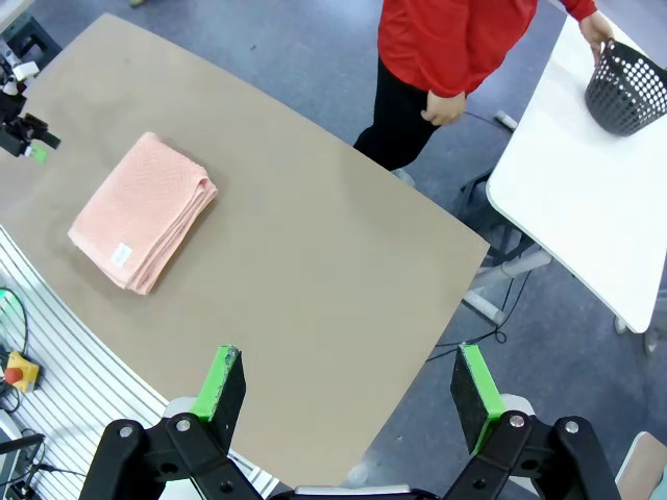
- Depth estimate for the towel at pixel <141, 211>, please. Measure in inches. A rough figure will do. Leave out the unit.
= 24
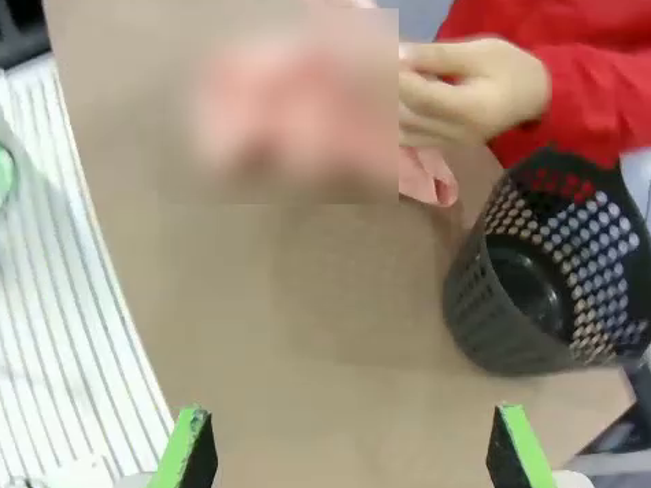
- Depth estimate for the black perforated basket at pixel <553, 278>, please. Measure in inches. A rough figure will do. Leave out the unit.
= 26
